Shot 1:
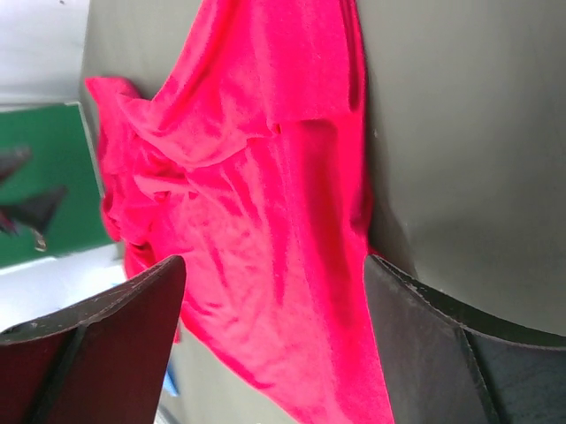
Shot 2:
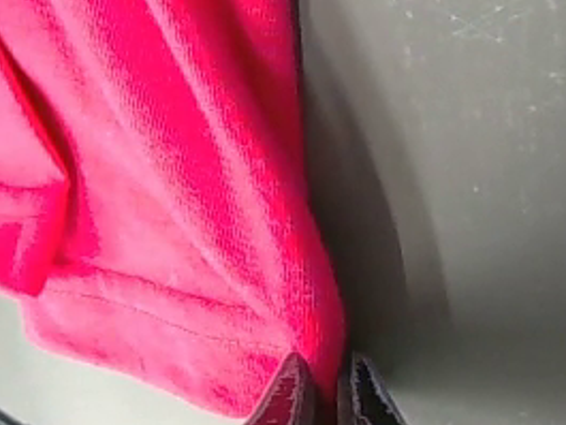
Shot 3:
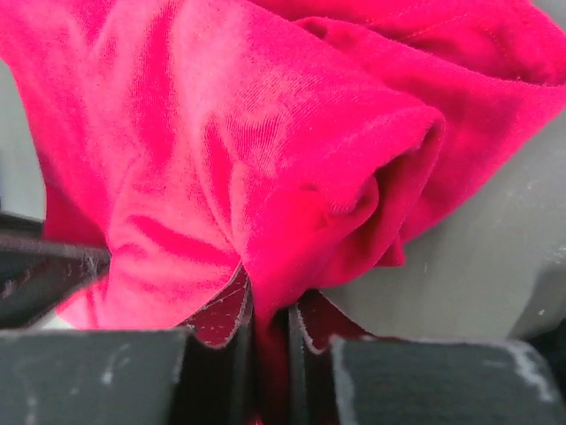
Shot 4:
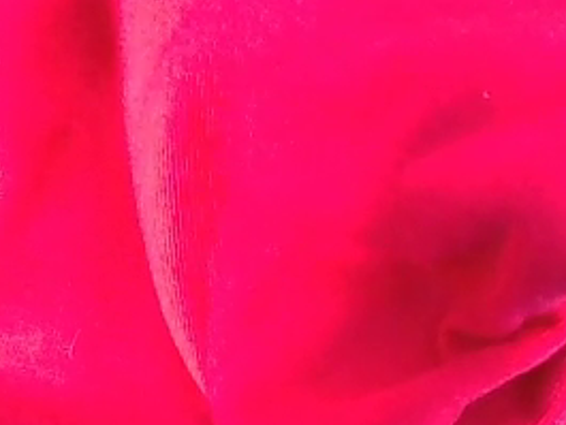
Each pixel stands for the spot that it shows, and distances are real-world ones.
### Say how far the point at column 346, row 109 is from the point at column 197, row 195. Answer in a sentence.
The 3D distance between the point at column 346, row 109 and the point at column 197, row 195 comes to 2.6 cm.

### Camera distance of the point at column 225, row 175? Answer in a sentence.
The camera sees the point at column 225, row 175 at a depth of 12.7 cm.

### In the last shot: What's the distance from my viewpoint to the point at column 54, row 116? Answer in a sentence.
From where the picture was taken, the point at column 54, row 116 is about 14.7 cm away.

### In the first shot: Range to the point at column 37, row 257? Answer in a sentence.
Seen from the camera, the point at column 37, row 257 lies at a depth of 61.0 cm.

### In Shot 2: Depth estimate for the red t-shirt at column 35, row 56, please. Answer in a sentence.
Measured from the camera, the red t-shirt at column 35, row 56 is 17.8 cm away.

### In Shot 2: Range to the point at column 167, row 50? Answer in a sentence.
The distance between the lens and the point at column 167, row 50 is 14.5 cm.

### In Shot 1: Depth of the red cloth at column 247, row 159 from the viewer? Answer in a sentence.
The red cloth at column 247, row 159 appears at a camera distance of 22.7 cm.

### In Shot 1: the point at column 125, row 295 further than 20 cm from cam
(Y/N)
N.

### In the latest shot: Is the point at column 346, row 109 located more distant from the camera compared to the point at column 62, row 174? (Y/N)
N.

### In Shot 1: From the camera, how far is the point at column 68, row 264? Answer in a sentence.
The image puts the point at column 68, row 264 at a depth of 77.7 cm.

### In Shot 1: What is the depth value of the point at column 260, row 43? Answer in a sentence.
The z-distance from the camera to the point at column 260, row 43 is 18.4 cm.

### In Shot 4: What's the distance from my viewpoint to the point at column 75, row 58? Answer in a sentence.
Along the camera's viewing axis, the point at column 75, row 58 is 14.5 cm out.

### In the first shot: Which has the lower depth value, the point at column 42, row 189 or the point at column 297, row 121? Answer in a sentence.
In the comparison between the point at column 42, row 189 and the point at column 297, row 121, the closer to the camera is the point at column 297, row 121.

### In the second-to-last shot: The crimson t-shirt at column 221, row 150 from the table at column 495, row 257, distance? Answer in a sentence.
As the crow flies, the crimson t-shirt at column 221, row 150 to the table at column 495, row 257 is 9.6 cm.

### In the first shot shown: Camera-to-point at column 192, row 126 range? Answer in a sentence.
The distance from the camera to the point at column 192, row 126 comes out to 25.2 cm.

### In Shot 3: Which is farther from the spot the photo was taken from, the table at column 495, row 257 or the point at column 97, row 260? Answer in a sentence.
Out of the table at column 495, row 257 and the point at column 97, row 260, the one further from the camera is the point at column 97, row 260.

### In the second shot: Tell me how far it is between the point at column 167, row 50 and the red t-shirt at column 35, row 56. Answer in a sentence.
The point at column 167, row 50 and the red t-shirt at column 35, row 56 are 4.5 cm apart.

